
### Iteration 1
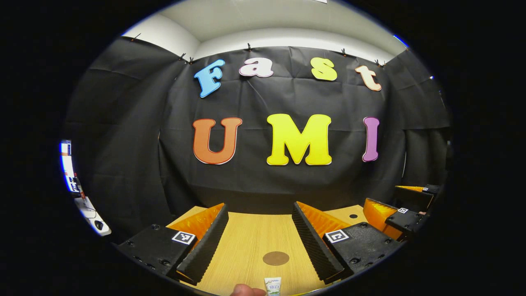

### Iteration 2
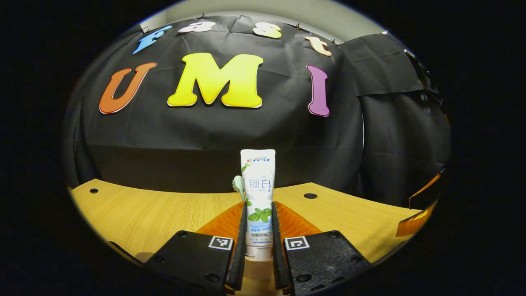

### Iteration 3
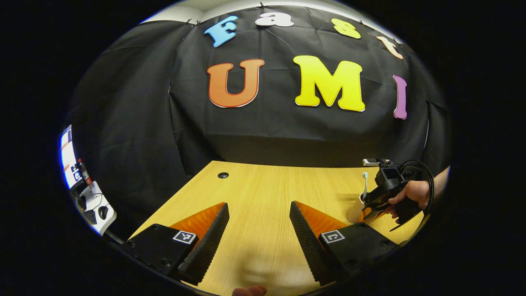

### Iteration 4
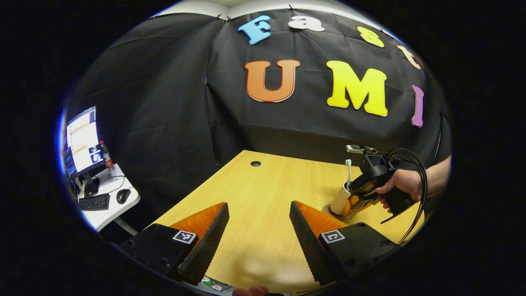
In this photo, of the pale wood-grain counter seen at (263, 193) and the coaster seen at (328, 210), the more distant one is the pale wood-grain counter.
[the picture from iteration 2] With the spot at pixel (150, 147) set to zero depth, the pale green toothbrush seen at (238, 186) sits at -0.183m.
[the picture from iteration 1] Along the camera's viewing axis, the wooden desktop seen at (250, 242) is 0.416m out.
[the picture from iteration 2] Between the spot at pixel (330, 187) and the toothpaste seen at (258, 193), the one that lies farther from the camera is the spot at pixel (330, 187).
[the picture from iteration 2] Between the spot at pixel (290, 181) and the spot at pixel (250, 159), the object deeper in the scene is the spot at pixel (290, 181).
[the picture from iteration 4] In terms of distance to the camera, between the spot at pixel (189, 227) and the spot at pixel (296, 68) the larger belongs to the spot at pixel (296, 68).
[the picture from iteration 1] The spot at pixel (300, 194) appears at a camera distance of 0.669m.
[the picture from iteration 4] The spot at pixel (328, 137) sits 0.614m from the camera.
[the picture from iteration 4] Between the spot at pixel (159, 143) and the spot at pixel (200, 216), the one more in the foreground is the spot at pixel (200, 216).
